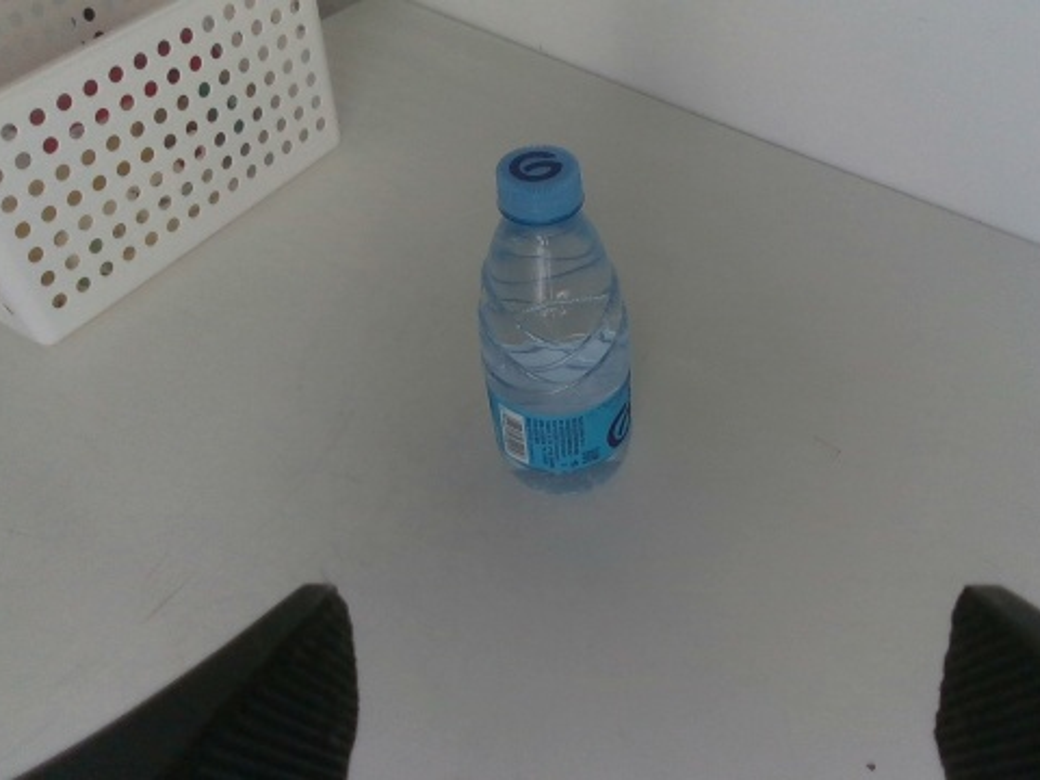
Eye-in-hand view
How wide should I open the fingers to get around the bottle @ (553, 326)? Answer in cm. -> about 5.9 cm
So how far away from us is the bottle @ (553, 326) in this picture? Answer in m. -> about 0.379 m
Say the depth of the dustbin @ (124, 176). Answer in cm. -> about 52.2 cm
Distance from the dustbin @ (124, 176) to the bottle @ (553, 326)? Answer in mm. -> about 288 mm
